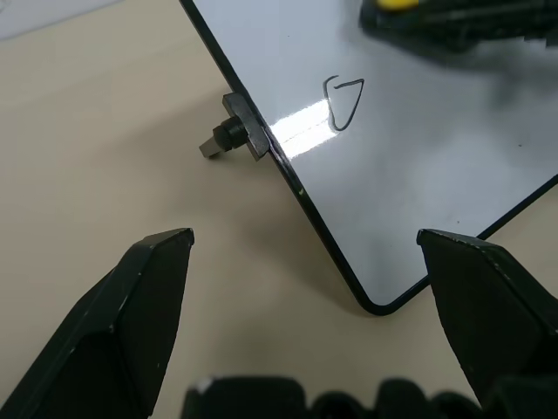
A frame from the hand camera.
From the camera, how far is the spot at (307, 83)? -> It's roughly 155mm from the lens.
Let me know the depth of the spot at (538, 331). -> The camera is 60mm from the spot at (538, 331).
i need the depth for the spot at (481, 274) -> 75mm from the camera.
